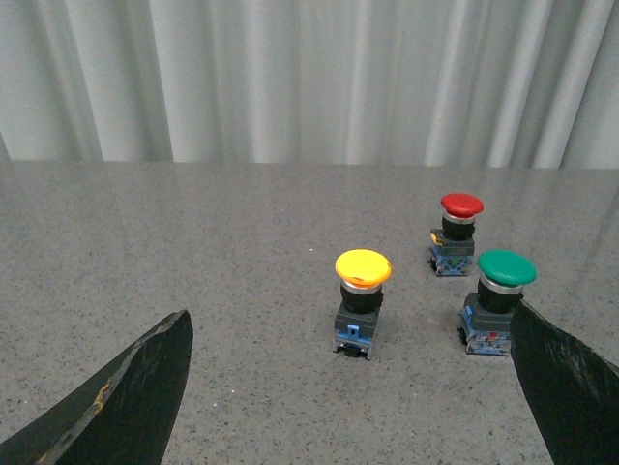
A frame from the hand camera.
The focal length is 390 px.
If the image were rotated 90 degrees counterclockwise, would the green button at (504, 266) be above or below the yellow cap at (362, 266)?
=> above
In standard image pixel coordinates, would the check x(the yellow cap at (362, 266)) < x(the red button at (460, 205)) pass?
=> yes
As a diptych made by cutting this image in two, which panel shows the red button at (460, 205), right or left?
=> right
